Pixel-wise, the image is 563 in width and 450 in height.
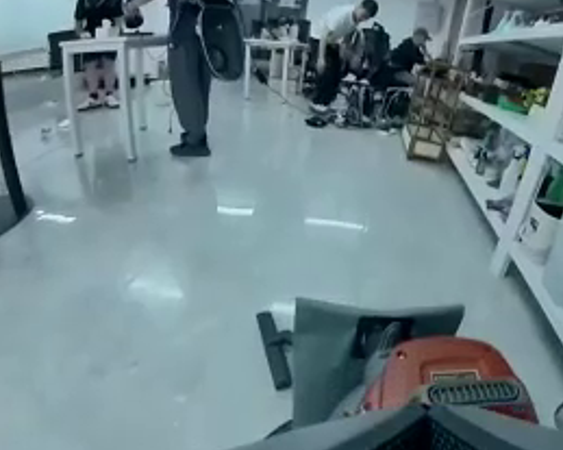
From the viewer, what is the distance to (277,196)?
177.7 centimetres

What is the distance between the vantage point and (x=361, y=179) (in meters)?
2.021

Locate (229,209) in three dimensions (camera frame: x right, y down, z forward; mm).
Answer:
(-245, -71, 1647)

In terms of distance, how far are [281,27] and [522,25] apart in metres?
3.805

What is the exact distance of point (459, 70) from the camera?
2.098 metres

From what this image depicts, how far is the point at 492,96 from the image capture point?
1.661 metres

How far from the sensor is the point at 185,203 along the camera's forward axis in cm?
171.4

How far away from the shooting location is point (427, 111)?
2516 mm

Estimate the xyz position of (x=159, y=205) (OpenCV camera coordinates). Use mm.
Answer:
(-588, -95, 1695)

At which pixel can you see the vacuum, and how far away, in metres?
(438, 370), 0.313 metres

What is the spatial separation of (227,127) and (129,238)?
1.792 m

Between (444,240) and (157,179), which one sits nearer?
(444,240)

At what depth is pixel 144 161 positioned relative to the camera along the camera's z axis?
2253mm

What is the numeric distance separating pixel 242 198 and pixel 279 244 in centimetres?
46.3

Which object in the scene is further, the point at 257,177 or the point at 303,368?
the point at 257,177

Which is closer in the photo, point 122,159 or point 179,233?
point 179,233

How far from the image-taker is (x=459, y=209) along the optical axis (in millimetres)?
1667

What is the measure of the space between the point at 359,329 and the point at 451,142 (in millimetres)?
2364
